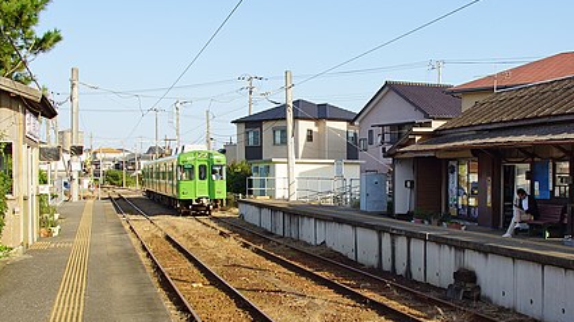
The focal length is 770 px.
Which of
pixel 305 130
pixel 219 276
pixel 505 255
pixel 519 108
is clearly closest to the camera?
pixel 505 255

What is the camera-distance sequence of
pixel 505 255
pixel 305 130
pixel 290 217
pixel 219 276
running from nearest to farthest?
1. pixel 505 255
2. pixel 219 276
3. pixel 290 217
4. pixel 305 130

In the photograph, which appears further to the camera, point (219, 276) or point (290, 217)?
point (290, 217)

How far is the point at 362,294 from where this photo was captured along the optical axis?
12.1 meters

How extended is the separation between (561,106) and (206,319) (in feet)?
33.2

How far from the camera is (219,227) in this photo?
28.0m

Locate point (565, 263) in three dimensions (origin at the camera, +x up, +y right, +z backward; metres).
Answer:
(-1.26, 3.44, -9.29)

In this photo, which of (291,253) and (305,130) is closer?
(291,253)

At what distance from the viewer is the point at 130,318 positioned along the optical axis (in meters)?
10.2

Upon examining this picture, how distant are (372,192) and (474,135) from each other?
9.85 m

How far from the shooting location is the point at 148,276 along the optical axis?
14291 millimetres

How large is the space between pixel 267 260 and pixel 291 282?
3669mm

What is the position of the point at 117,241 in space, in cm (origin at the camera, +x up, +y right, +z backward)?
(-220, -459, -2156)

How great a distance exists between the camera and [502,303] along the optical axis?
10.8 meters

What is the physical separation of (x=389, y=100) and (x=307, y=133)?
40.9 feet

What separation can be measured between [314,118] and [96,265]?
111ft

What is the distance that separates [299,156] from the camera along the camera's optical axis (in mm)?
49415

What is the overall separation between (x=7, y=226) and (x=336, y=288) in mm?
7998

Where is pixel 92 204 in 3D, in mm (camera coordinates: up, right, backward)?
(-2534, -11021, -45448)

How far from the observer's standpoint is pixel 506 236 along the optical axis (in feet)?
49.4

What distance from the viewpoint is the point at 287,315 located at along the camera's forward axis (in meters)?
10.9

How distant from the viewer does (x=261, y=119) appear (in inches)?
2050

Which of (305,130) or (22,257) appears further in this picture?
(305,130)
